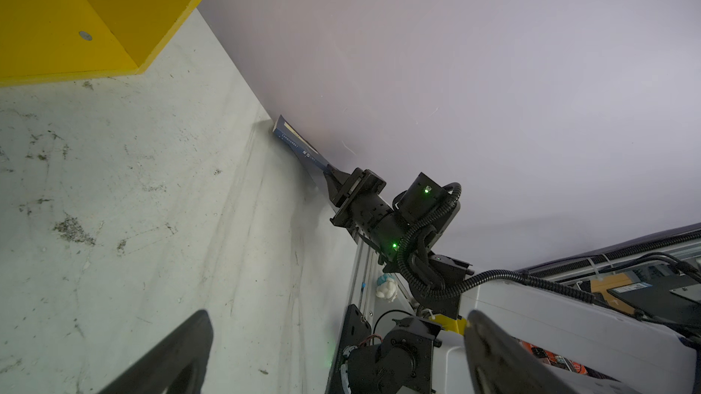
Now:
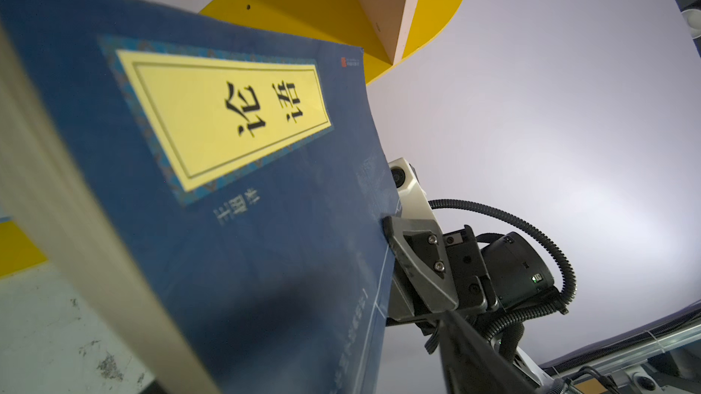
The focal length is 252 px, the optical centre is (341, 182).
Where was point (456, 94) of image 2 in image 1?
out of view
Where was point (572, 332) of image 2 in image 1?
[640, 219]
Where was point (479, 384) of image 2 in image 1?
on the gripper
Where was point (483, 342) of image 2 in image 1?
on the gripper
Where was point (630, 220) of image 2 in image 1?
out of view
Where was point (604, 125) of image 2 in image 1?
out of view
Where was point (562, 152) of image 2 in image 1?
out of view
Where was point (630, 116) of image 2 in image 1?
out of view
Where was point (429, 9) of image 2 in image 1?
out of view
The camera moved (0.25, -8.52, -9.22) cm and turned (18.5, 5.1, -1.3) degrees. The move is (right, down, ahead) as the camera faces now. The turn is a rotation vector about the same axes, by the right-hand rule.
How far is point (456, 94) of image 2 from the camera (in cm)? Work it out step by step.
In image 1: out of view, so can't triangulate
Depth ≈ 55.2 cm
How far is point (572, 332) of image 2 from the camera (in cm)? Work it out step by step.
In image 1: (640, 219)
Lens distortion: small, but non-square pixels can throw off triangulation
Depth ≈ 59.6 cm
